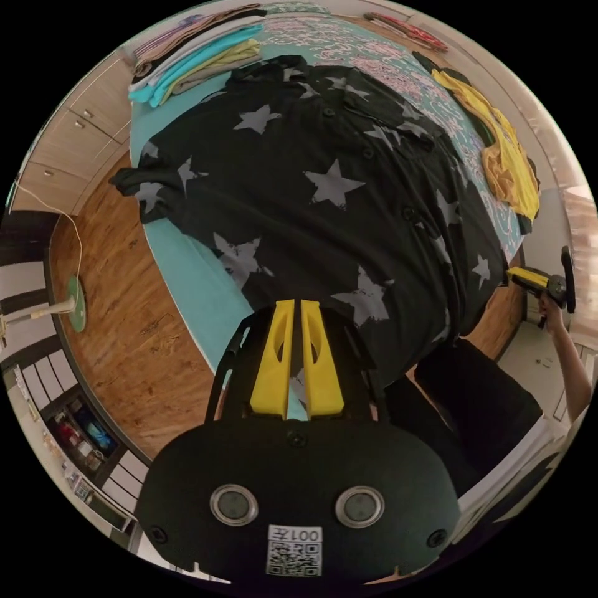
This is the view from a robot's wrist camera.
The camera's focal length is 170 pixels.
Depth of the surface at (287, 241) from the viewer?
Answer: 0.23 m
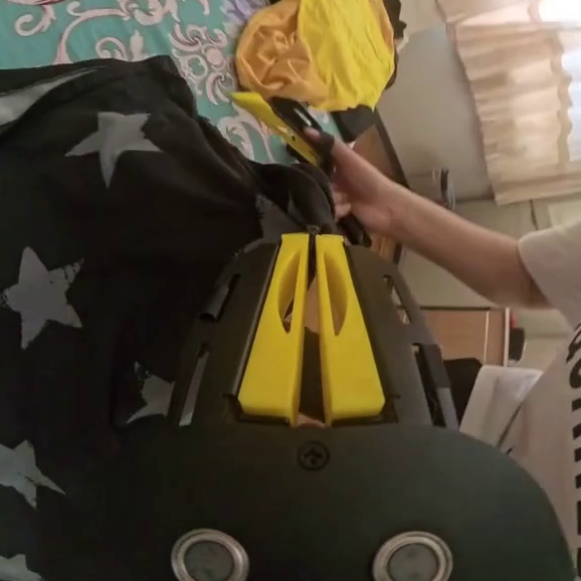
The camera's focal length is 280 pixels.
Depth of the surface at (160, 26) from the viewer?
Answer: 0.25 m
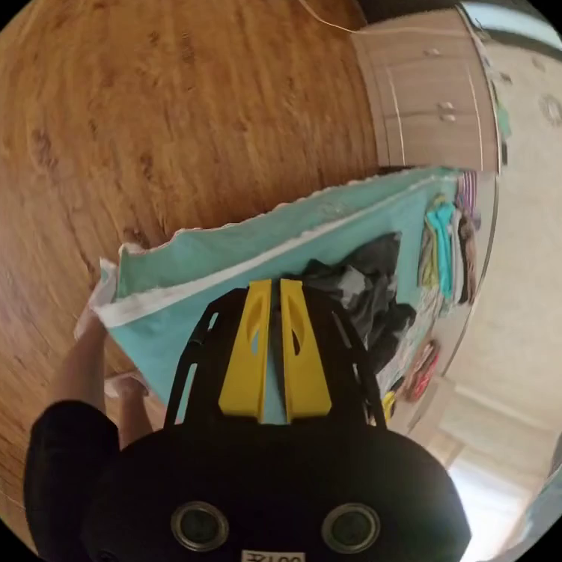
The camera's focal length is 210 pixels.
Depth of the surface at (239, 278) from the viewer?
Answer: 0.18 m
